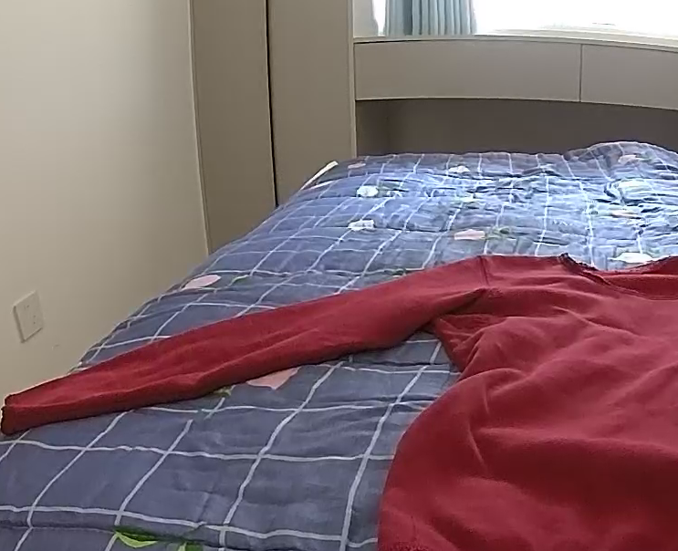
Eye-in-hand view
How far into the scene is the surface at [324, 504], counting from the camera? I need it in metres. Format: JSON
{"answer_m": 0.366}
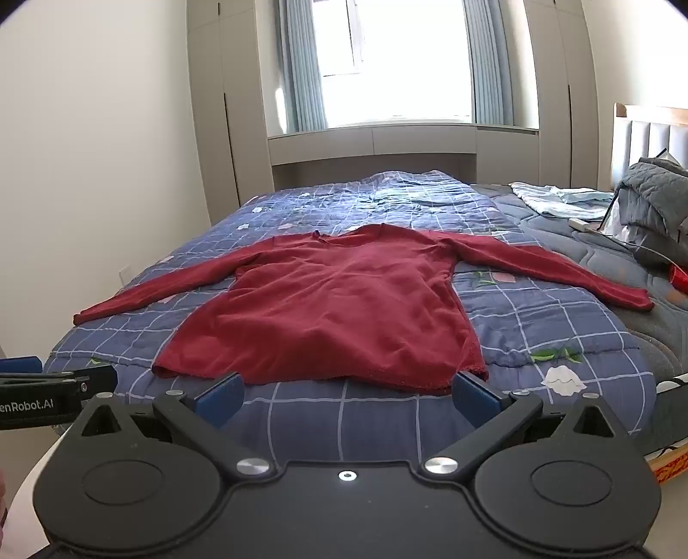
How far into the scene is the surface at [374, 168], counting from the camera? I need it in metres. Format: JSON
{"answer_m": 2.115}
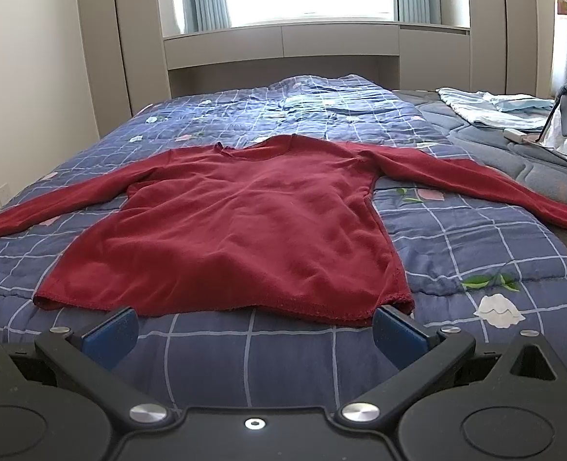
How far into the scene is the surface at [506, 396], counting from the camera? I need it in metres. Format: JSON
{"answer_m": 0.056}
